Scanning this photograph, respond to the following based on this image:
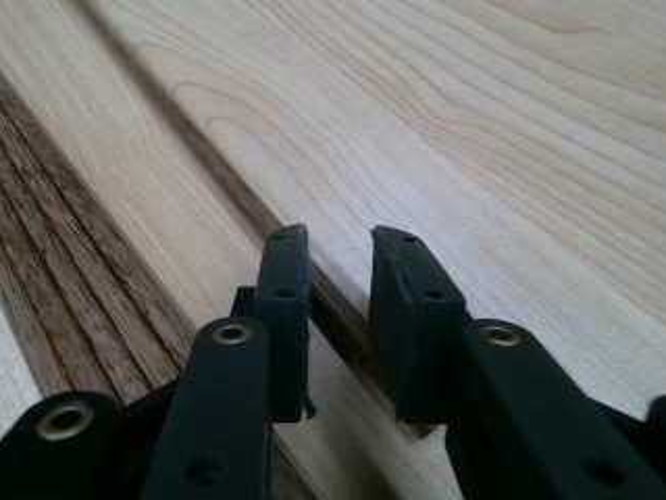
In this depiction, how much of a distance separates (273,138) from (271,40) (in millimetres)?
48

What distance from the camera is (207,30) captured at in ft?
0.548

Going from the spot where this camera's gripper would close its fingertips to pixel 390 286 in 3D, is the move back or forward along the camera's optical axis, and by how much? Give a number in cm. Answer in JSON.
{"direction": "back", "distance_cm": 2.9}

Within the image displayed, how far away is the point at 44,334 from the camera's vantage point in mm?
107

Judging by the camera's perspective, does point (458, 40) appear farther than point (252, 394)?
Yes

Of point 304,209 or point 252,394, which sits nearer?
point 252,394

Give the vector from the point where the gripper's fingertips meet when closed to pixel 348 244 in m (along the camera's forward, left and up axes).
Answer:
(0.008, -0.003, 0.008)

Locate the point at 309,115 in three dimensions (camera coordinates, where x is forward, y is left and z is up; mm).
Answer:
(144, 8, 43)

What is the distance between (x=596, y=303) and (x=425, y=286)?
0.201 ft

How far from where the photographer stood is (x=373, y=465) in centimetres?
9.4

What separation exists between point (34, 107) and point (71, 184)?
4.1 centimetres

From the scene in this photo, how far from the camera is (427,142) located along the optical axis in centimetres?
13.9

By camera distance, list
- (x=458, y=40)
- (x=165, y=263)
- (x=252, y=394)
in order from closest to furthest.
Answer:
(x=252, y=394) < (x=165, y=263) < (x=458, y=40)

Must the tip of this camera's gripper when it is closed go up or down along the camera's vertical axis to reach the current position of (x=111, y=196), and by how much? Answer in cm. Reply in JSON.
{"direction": "up", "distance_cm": 2.2}

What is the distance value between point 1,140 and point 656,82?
0.698 ft

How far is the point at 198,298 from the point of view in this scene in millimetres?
113

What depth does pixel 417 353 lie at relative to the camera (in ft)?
0.243

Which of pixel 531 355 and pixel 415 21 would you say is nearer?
pixel 531 355

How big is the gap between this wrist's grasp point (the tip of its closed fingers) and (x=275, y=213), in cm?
2.7

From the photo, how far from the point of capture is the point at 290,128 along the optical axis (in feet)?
0.465

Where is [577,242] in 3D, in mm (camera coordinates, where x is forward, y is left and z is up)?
(122, -63, 2)

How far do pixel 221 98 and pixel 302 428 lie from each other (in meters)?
0.107

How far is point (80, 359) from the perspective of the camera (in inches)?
4.08

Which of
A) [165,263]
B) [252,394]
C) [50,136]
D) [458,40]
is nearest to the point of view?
[252,394]

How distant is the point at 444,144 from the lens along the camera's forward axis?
13.8 centimetres

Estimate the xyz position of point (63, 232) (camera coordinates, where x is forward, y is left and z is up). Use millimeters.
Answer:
(121, 75, 5)

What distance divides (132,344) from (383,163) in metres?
0.085
